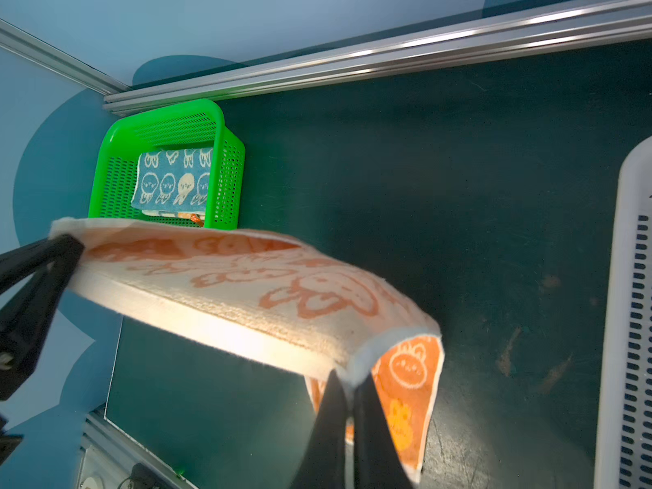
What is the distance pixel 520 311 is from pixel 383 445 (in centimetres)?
33.5

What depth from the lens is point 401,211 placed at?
1.290ft

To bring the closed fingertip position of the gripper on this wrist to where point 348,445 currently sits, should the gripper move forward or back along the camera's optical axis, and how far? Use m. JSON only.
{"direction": "forward", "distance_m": 0.184}

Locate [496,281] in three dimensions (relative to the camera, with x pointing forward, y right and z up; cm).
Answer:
(33.0, 21.3, -4.3)

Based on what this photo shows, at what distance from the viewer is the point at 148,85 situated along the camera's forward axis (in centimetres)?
64.2

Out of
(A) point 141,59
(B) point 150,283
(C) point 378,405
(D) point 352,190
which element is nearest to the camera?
(C) point 378,405

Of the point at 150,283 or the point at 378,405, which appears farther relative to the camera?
the point at 150,283

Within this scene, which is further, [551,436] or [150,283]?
[551,436]

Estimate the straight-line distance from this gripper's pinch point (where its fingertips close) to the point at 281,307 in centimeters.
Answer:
3.9

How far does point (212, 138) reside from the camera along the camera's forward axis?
55.4cm

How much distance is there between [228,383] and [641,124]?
2.230 feet

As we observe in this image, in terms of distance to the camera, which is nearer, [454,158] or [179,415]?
[454,158]

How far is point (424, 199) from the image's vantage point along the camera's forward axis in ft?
1.242

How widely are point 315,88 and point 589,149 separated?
16.12 inches

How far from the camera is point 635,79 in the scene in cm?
27.5

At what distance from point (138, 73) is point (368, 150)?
54.0 centimetres

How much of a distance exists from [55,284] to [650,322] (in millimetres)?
498

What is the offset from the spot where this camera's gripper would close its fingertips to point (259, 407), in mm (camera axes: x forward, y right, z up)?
(389, -116, -210)

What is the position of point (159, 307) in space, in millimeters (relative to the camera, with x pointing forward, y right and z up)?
(136, -78, -27)

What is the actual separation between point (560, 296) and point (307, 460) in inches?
14.16

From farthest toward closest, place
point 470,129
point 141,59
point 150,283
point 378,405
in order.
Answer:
point 141,59 → point 470,129 → point 150,283 → point 378,405

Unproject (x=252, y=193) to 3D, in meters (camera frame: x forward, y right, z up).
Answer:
(0.536, -0.140, 0.095)

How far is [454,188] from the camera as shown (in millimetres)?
361

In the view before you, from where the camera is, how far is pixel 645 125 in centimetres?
27.0

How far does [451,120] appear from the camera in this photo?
368 millimetres

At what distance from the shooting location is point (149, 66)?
22.14 inches

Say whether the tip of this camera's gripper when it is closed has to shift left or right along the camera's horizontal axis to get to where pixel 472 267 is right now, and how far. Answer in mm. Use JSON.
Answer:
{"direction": "right", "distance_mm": 185}
